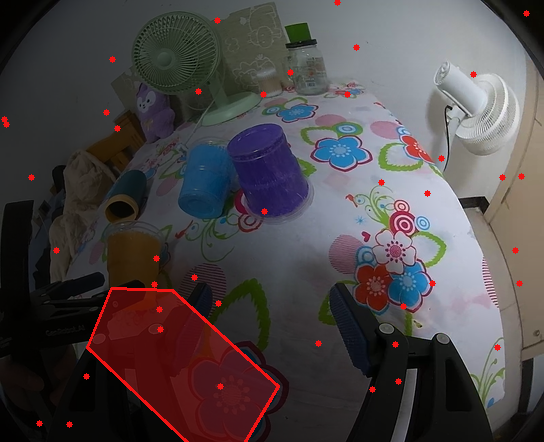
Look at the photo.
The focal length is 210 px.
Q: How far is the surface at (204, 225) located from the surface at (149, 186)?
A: 22.7 centimetres
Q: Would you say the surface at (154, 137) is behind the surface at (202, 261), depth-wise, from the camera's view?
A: yes
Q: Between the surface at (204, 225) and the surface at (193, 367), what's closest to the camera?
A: the surface at (193, 367)
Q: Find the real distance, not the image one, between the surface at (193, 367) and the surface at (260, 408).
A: 6.9 centimetres
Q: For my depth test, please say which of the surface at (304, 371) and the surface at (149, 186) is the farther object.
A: the surface at (149, 186)
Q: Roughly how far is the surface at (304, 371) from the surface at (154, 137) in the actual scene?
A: 71.3 centimetres
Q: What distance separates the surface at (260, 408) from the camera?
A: 11.5 centimetres
